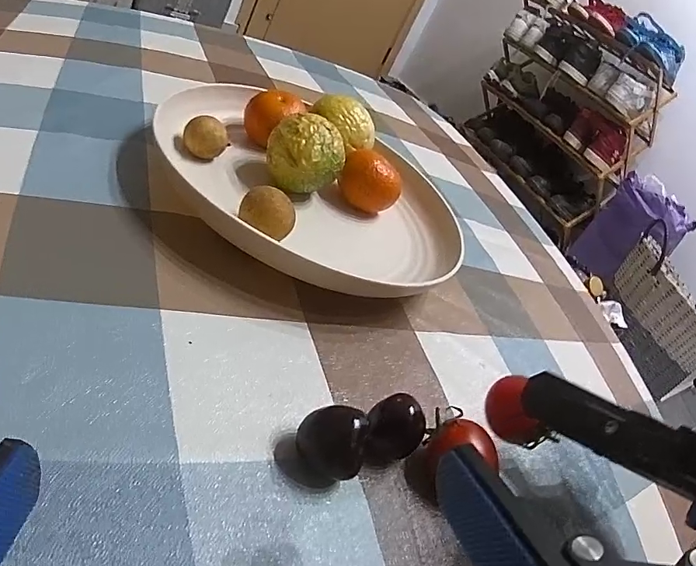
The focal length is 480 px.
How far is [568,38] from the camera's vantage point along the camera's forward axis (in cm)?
143.0

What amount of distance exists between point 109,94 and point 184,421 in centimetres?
25.0

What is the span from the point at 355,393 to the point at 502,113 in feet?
6.458

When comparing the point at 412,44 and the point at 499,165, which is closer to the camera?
the point at 499,165

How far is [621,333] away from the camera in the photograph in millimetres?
926

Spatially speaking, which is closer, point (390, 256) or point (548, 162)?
point (390, 256)

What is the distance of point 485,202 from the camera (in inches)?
18.71

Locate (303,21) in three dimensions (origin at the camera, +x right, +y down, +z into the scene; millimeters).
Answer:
(-167, -1361, 2229)

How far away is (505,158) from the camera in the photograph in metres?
1.729

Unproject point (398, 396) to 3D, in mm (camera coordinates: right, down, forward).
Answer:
(20, 42, 179)

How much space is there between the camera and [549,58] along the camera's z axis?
149.6 centimetres

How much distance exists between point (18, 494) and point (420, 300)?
231 mm

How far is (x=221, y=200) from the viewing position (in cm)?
24.4

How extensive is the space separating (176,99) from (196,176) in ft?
0.193

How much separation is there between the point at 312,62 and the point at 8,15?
37.1cm

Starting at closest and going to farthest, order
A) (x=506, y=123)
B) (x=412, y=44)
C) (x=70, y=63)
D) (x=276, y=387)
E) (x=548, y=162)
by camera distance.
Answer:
(x=276, y=387) < (x=70, y=63) < (x=548, y=162) < (x=506, y=123) < (x=412, y=44)

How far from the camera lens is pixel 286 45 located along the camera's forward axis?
7.527ft

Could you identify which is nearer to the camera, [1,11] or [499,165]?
[1,11]

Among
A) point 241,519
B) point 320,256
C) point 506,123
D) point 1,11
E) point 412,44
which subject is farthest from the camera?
point 412,44

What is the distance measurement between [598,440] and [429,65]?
2.658m

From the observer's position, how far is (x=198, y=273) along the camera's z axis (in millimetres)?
203

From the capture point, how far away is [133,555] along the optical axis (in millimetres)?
109

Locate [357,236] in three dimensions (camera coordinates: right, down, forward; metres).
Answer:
(0.006, -0.027, 0.285)
